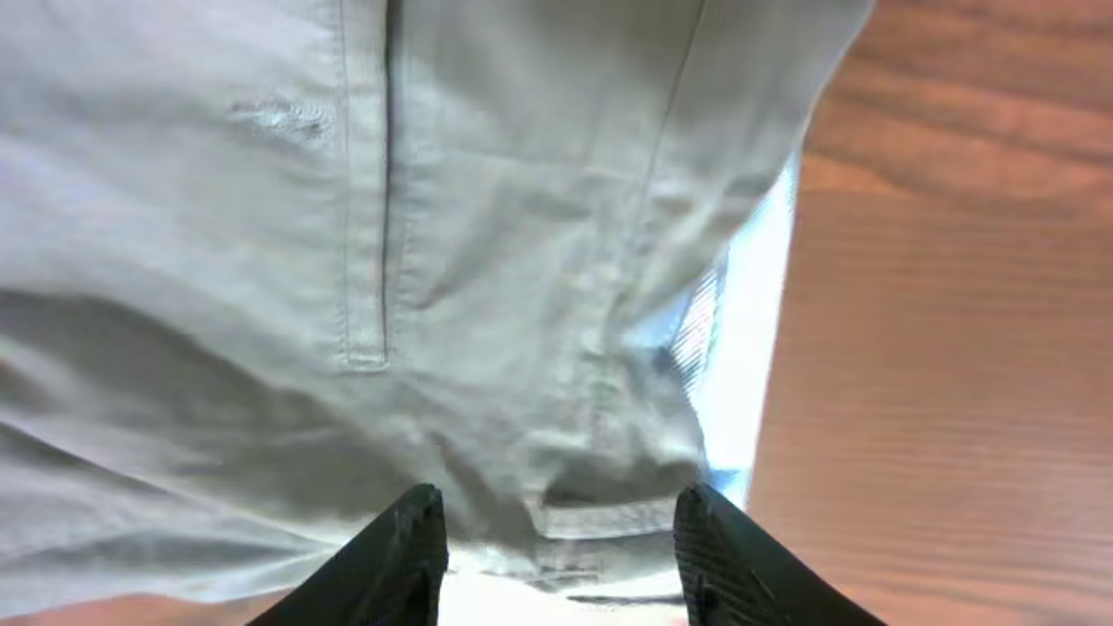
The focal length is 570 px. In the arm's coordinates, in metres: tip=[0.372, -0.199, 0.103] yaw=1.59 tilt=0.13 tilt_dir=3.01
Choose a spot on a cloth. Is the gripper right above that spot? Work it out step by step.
Cloth: at (366, 206)
Where the gripper would land: (551, 330)
Offset right in the picture: about -0.055 m
Offset up in the picture: about 0.039 m
Picture right, in the arm's axes = (cos(yaw), sin(yaw)) = (cos(1.59), sin(1.59)) = (-0.019, 1.000)
Picture up, in the arm's axes = (-sin(yaw), cos(yaw)) = (-1.000, -0.019)
Move = offset right * picture right + offset up * picture up = -0.055 * (-0.019, 1.000) + 0.039 * (-1.000, -0.019) = (-0.038, -0.056) m
New position = tip + move = (0.372, -0.199) + (-0.038, -0.056) = (0.334, -0.255) m
Distance to move = sqrt((-0.038)^2 + (-0.056)^2) = 0.068 m
Lined up (within 0.02 m)? 0.068 >= 0.02, so no
